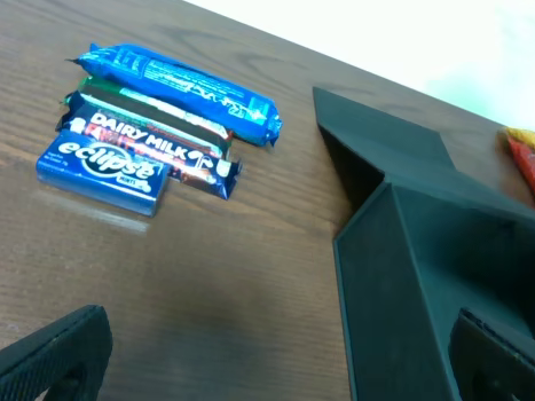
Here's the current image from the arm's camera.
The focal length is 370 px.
Prompt: Would you say the blue wrapper at (89, 167) is less than 10 centimetres from the gripper's fingertips?
Response: No.

Prompt: quick check: the shiny blue foil packet at (123, 63) left or right of the tool tip
Response: Left.

Prompt: Give the depth of the shiny blue foil packet at (123, 63) relative to the camera. Use centimeters.
Response: ~30.7 centimetres.

Prompt: To aim at the shiny blue foil packet at (123, 63), must I shift up or down in what my camera sees?
Response: Up.

